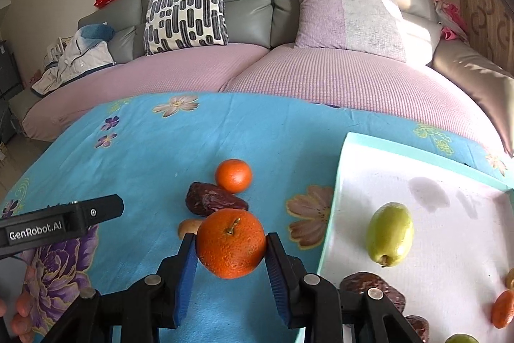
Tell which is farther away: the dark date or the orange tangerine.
The dark date.
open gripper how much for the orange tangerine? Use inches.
1.4 inches.
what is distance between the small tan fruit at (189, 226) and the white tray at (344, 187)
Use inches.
5.8 inches.
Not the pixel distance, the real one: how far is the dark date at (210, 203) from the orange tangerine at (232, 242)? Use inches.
3.3 inches.
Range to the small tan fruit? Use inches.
6.7 inches.
